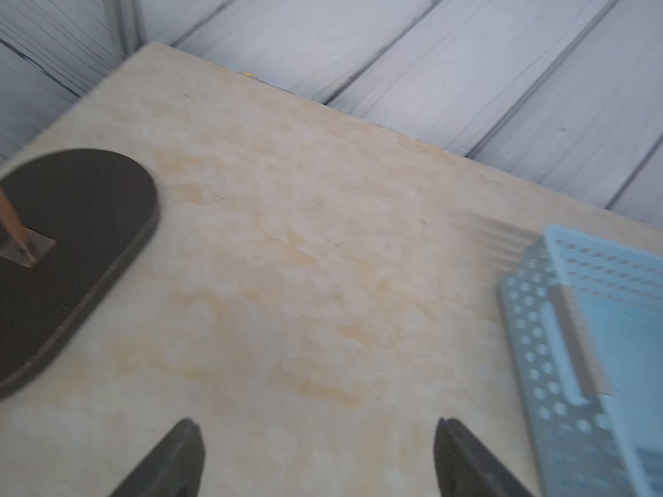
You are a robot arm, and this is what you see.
Which direction and how far sideways to align the fingertips with the blue basket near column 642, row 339? Round it. -> 35 cm right, roughly.
Approach-axis distance from fingertips to the blue basket, please. Round it. -> 20 cm forward.
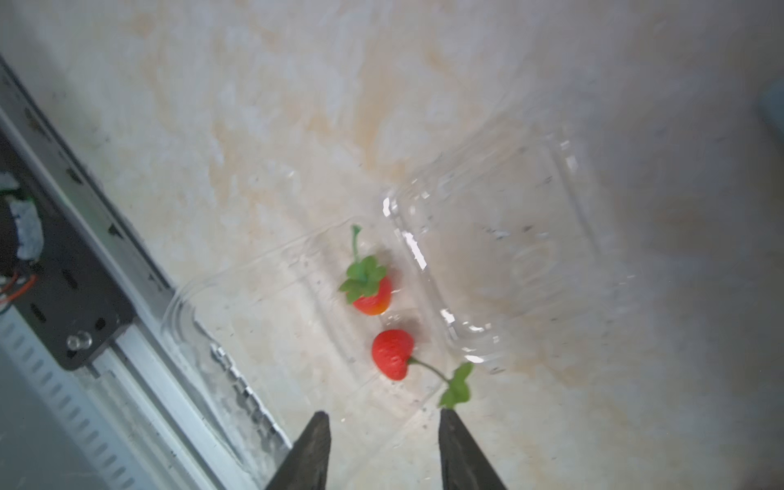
Which direction and how far sideways to align the fingertips with the container near column 483, row 246? Round it. -> 5 cm right, roughly.
Approach-axis distance from fingertips to the container near column 483, row 246, please. Round it. -> 8 cm forward.
